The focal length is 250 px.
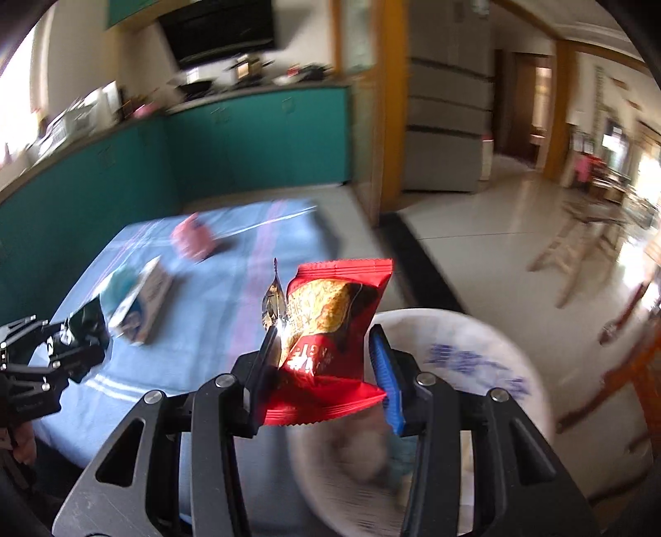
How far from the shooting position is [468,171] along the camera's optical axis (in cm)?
164.1

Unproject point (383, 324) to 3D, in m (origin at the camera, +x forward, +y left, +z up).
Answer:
(0.280, -0.064, -0.065)

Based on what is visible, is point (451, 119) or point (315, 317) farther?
point (451, 119)

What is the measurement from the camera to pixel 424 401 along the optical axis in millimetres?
67

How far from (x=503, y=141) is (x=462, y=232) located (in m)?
3.570

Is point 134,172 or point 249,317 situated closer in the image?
point 249,317

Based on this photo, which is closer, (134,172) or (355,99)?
(134,172)

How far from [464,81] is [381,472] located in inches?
77.97

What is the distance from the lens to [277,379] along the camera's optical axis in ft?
0.301

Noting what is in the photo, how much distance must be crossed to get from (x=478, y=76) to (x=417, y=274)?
5.001 ft

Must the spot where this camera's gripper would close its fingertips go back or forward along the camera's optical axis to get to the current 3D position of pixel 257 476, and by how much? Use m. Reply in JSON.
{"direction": "forward", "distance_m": 0.020}

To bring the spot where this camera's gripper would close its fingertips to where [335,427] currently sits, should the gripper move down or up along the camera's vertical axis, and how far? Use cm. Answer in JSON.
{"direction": "down", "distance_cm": 11.0}

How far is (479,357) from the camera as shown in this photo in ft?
0.907

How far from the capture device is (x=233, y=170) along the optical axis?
1621 mm

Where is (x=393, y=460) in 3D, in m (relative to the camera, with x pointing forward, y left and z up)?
(0.175, -0.060, -0.174)

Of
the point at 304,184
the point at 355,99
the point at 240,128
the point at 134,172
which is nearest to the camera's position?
the point at 134,172

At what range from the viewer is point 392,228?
1.352 m

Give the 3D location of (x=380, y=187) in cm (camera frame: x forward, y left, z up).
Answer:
(123.5, -27.2, 40.7)

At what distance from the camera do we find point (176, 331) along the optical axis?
10.49 inches

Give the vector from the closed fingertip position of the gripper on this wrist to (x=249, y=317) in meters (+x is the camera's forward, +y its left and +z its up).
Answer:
(0.157, 0.093, -0.022)

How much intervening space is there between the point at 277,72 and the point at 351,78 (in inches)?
28.03

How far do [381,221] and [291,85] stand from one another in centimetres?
105.9

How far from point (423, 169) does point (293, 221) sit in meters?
1.543

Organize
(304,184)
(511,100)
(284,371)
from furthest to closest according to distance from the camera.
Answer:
(511,100) > (304,184) > (284,371)

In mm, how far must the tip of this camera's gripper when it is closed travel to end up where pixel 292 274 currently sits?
213

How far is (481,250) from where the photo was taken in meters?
1.189

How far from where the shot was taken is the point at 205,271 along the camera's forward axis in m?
0.355
